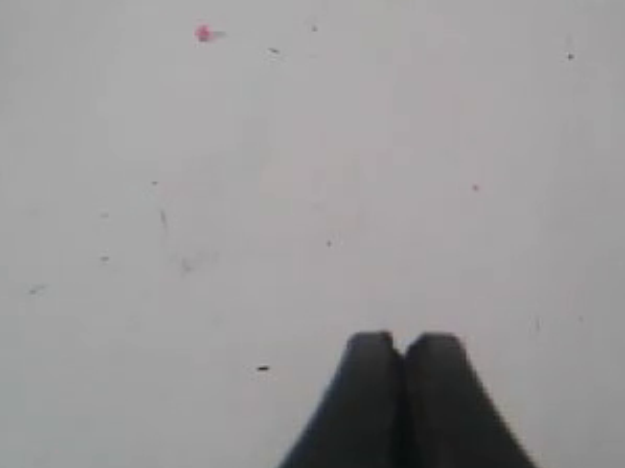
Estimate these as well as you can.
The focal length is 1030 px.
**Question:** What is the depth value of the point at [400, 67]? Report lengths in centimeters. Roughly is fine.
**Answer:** 30

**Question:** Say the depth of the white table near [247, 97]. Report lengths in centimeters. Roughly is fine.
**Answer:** 29

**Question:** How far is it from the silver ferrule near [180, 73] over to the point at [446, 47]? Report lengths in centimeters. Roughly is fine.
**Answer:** Can't see any silver ferrule

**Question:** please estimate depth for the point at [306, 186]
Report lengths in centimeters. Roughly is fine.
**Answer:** 27

